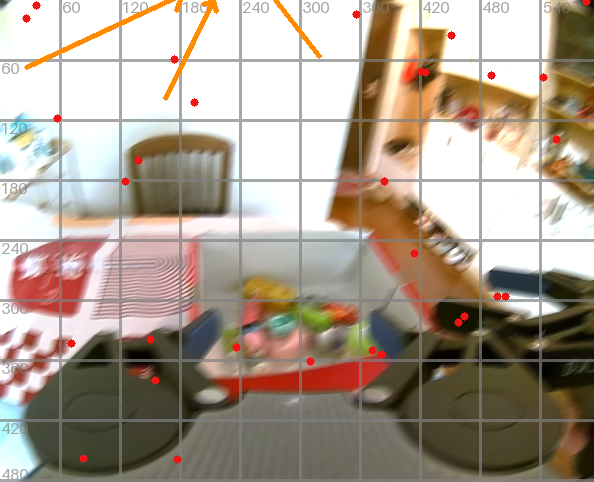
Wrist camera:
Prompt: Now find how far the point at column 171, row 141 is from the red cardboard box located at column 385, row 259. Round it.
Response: Around 101 centimeters

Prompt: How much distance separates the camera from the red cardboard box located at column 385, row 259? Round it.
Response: Around 40 centimeters

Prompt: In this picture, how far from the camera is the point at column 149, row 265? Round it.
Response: Around 44 centimeters

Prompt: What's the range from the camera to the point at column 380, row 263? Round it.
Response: Around 42 centimeters

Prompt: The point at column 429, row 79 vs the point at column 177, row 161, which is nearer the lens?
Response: The point at column 177, row 161

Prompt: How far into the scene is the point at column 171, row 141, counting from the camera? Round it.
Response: Around 102 centimeters

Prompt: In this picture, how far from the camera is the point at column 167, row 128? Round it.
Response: Around 102 centimeters

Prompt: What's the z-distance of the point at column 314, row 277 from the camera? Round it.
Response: Around 48 centimeters

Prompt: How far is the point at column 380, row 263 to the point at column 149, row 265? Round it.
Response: Around 39 centimeters

